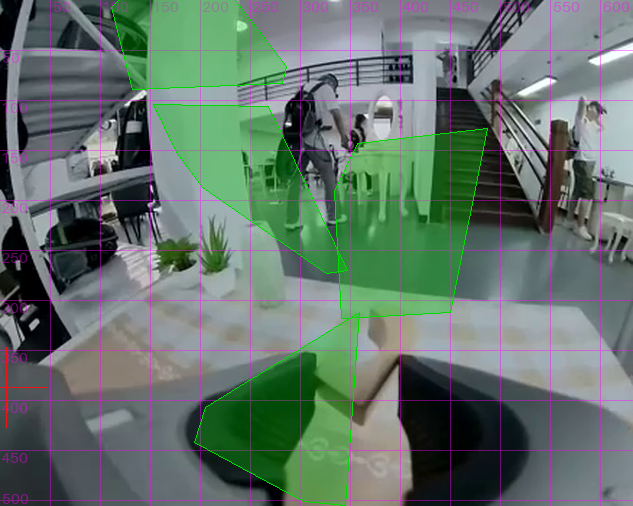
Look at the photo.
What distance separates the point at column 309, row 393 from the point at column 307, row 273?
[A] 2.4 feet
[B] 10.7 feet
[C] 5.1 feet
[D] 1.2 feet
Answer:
[C]
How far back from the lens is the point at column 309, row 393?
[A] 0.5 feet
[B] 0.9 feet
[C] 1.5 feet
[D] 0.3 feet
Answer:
[D]
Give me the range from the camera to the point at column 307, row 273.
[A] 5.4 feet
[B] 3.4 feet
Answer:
[A]
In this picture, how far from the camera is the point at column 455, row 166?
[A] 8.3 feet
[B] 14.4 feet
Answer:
[A]
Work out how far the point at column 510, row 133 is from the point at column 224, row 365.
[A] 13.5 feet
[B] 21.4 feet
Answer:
[A]
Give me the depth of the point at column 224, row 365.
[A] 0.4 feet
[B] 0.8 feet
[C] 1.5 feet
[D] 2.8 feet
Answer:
[B]
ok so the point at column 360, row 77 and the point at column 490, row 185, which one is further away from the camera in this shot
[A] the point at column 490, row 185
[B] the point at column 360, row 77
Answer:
[B]
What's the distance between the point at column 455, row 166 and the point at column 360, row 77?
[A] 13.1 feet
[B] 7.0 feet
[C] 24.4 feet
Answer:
[A]
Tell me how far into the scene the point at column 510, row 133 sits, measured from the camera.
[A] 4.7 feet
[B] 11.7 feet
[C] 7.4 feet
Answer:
[C]
